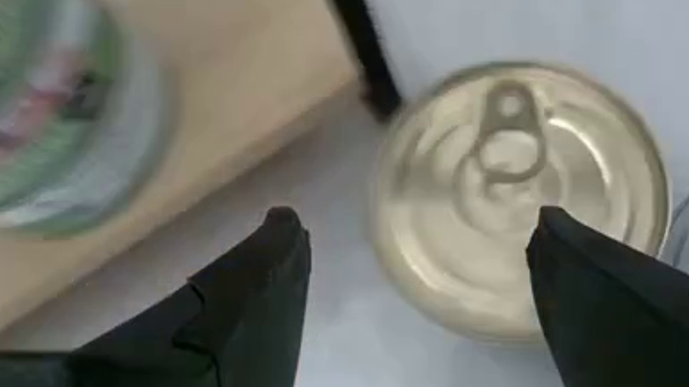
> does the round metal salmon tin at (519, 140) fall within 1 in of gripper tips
no
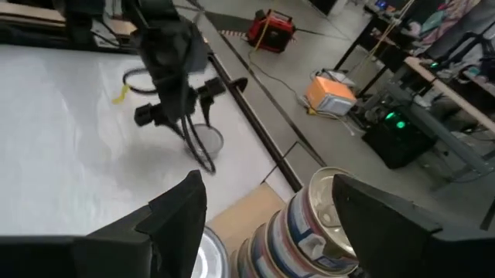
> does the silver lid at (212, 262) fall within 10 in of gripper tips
yes
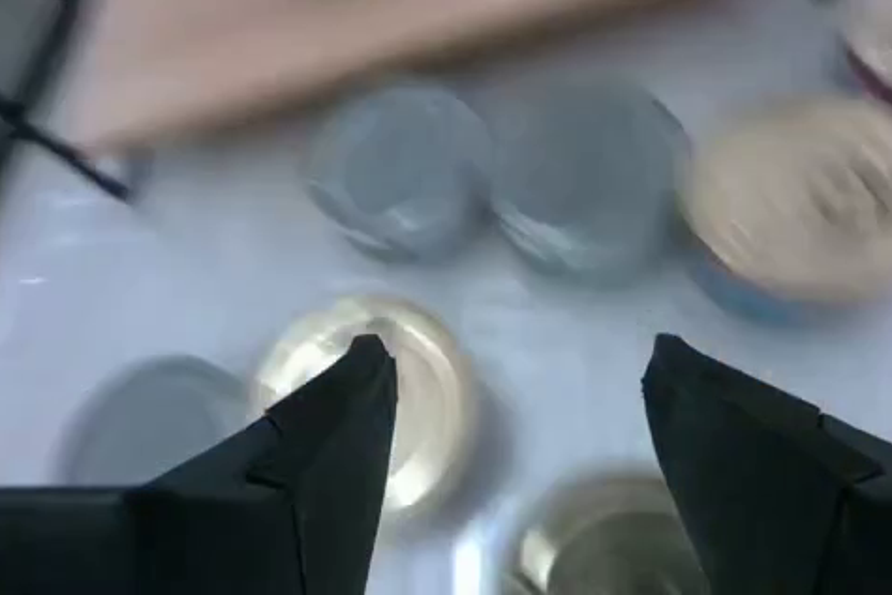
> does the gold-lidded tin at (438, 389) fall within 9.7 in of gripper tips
yes
